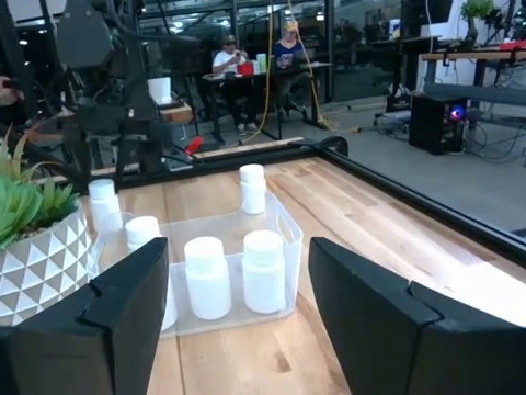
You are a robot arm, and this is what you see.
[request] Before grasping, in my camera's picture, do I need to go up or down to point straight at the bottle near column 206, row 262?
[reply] down
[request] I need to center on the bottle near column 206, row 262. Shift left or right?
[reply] left
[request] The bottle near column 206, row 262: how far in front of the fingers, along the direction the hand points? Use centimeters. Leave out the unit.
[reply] 17
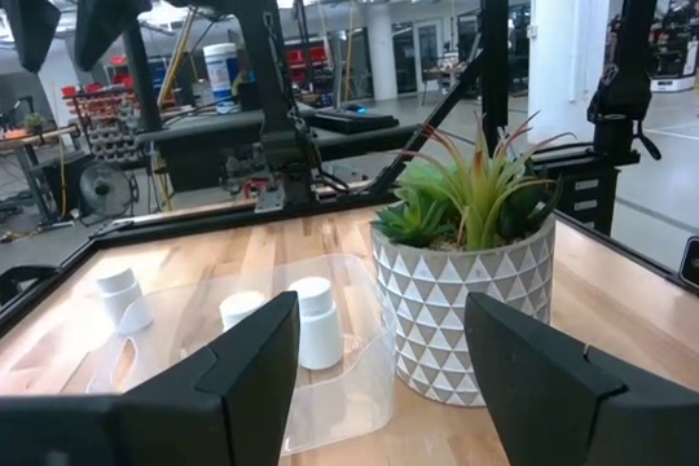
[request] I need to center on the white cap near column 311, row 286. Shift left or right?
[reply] left
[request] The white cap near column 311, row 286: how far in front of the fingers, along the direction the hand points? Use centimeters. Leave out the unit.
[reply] 23
